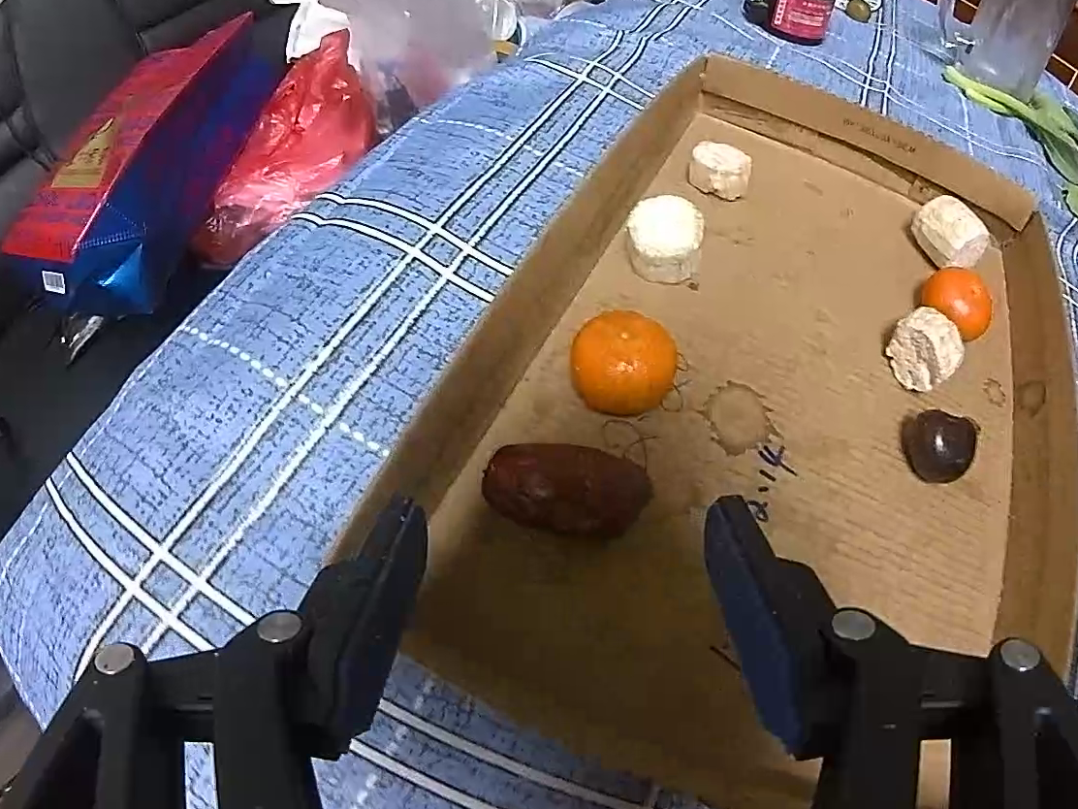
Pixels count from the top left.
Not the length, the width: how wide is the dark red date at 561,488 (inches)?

1.0 in

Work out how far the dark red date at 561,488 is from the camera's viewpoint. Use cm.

15.5 cm

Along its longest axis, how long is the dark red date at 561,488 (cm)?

4.6 cm

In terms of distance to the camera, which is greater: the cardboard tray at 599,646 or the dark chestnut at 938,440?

the dark chestnut

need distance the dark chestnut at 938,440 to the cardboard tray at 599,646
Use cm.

13.1 cm

